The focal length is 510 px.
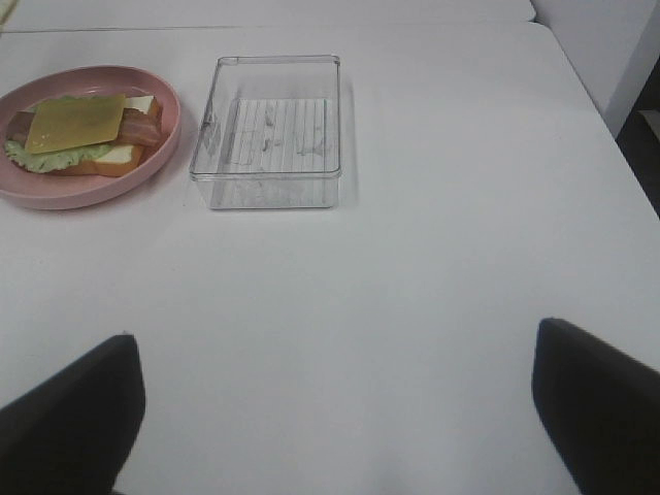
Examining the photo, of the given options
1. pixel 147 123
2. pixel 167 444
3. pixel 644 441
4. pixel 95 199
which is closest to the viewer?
pixel 644 441

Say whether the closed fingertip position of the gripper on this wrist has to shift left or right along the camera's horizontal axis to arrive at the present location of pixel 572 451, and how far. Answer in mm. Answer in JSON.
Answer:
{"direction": "right", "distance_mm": 49}

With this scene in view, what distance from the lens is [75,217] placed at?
0.47 m

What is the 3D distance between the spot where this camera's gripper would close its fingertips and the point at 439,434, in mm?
253

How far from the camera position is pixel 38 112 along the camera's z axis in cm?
51.7

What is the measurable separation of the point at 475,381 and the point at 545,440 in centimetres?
5.5

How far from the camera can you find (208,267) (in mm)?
434

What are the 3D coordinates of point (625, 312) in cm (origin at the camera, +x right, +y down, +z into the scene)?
(22.5, 6.4, 39.7)

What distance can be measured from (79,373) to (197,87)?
54.9 centimetres

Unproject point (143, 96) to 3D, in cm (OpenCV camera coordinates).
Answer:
(-19.7, -14.0, 55.0)

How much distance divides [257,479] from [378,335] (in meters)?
0.13

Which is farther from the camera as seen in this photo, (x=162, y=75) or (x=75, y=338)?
(x=162, y=75)

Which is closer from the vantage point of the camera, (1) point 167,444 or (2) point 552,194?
(1) point 167,444

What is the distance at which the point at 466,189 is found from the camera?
1.597ft

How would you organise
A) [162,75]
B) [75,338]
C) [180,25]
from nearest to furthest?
[75,338], [162,75], [180,25]

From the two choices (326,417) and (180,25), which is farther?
(180,25)

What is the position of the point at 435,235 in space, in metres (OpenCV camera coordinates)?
(0.093, 0.006, 0.451)

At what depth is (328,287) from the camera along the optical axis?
1.372 ft

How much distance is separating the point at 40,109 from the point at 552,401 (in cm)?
55.1

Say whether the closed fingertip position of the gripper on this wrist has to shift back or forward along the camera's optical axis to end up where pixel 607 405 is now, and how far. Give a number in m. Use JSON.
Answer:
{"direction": "back", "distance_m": 0.028}

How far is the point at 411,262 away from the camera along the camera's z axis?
1.418 ft

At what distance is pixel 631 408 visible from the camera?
0.283 ft

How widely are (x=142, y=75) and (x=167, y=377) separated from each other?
356mm

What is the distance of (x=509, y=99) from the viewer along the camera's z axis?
57.6 cm

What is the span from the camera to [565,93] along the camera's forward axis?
0.58m

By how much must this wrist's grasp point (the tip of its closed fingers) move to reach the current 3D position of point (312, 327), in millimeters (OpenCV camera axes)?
(-13, 44, 274)

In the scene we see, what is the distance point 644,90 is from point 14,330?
0.62 meters
